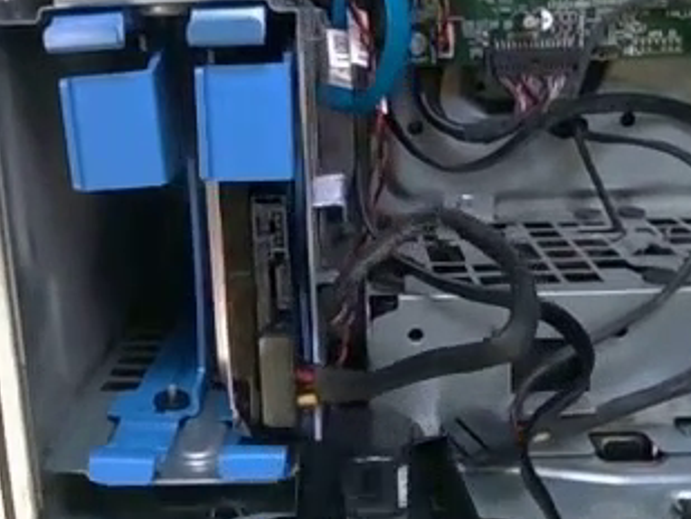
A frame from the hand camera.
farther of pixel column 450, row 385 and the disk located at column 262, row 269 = pixel column 450, row 385
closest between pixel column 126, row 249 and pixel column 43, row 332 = pixel column 43, row 332
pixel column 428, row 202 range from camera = 35 cm
